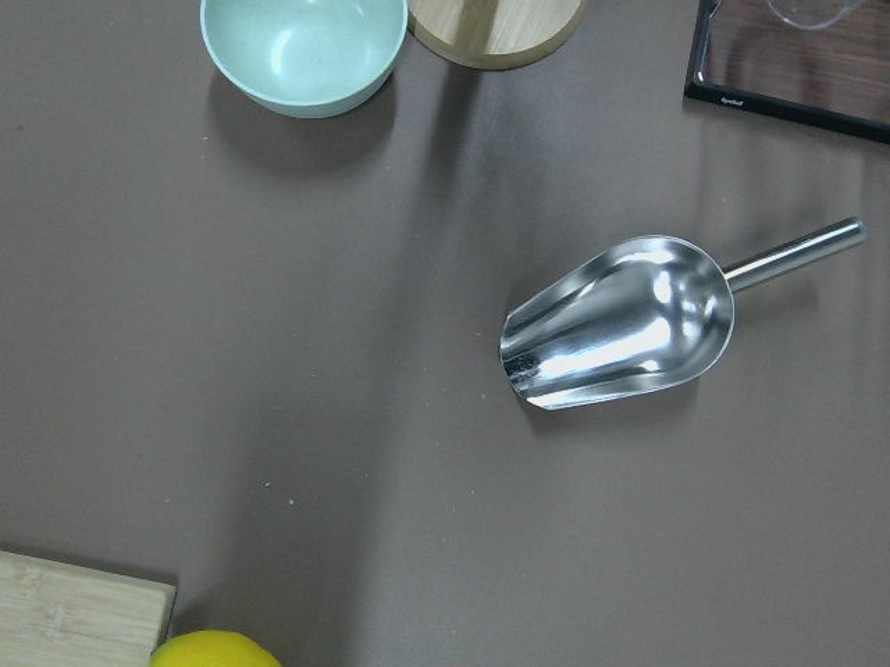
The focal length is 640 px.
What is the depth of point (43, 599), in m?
0.397
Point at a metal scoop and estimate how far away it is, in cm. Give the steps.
Position in the image: (634, 323)
Edges: (671, 238), (700, 373)
Span in the image = sqrt((700 - 671)^2 + (373 - 238)^2) = 138 px
Real span: about 8.8 cm
Distance from the camera = focal length * real span / span in the image = 640 * 8.8 / 138 = 40.8 cm
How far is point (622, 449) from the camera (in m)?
0.432
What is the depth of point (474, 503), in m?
0.423
